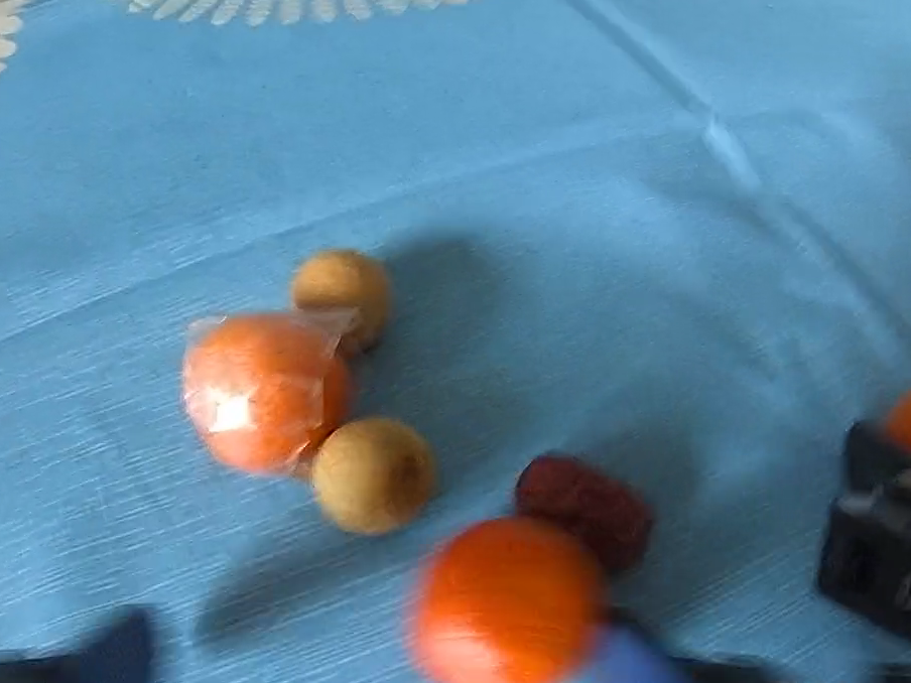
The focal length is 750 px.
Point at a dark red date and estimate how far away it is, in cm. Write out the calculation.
Position in the image: (590, 509)
Edges: (525, 468), (646, 550)
Apparent span = √((646 − 525)² + (550 − 468)²) = 146 px
Actual span ≈ 3.3 cm
Depth = focal length × actual span / apparent span = 750 × 3.3 / 146 = 17.0 cm
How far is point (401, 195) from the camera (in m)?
0.222
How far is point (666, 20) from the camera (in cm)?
27.3
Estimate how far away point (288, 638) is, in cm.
15.8
